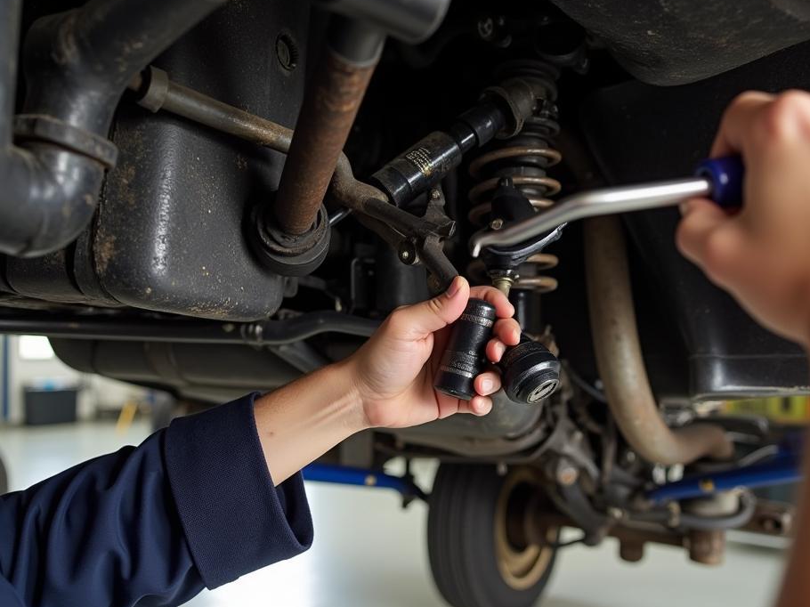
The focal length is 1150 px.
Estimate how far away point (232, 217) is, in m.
0.99
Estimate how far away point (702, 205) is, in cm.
76.3
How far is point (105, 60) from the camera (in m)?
0.80
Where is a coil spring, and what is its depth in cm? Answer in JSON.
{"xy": [523, 167], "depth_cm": 120.5}
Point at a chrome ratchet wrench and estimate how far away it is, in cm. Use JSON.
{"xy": [628, 199], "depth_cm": 78.3}
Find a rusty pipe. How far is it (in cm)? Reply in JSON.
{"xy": [629, 358], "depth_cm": 142.3}
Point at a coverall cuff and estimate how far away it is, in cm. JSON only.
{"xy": [231, 494], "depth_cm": 103.7}
